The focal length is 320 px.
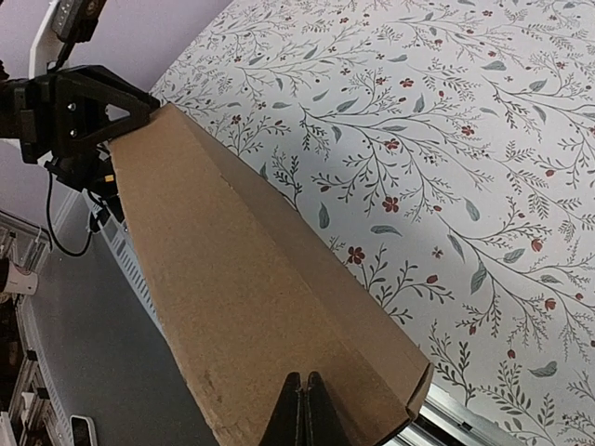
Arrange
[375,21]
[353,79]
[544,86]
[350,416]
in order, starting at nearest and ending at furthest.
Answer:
[350,416] → [544,86] → [353,79] → [375,21]

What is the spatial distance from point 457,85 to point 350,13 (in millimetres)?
251

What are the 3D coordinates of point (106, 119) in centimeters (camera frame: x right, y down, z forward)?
(-16.8, -8.8, 23.2)

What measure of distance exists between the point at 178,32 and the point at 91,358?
75.3 centimetres

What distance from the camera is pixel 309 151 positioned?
38.2cm

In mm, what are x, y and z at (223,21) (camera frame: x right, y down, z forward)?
(-177, -470, 634)

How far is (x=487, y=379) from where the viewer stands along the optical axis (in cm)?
21.7

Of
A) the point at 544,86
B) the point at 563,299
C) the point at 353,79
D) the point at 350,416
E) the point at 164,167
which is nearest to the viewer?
the point at 350,416

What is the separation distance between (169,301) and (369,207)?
23.7 cm

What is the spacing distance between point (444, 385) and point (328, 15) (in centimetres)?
56.8

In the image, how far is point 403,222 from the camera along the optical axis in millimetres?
302

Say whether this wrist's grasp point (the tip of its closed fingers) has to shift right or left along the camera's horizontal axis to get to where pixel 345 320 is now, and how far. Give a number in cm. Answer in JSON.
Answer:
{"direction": "right", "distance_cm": 1.8}

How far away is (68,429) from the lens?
396mm

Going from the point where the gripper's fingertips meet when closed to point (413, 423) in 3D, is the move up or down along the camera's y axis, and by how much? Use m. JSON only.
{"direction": "down", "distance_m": 0.127}

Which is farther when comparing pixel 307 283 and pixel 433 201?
pixel 433 201

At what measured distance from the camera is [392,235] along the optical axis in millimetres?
302

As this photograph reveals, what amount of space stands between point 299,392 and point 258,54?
21.92 inches

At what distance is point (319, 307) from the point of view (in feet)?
0.388

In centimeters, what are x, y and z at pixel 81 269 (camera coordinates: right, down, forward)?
(-42.5, 9.6, 51.5)

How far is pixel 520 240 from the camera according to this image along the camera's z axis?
24.6cm

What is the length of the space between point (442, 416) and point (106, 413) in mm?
471

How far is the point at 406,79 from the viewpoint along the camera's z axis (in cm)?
36.1

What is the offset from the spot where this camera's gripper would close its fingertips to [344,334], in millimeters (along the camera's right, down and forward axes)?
(16, -11, 18)

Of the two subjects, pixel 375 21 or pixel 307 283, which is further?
pixel 375 21

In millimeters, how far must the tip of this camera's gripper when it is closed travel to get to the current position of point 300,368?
13

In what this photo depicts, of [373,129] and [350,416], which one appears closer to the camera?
[350,416]

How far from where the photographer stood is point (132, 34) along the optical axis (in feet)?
1.932
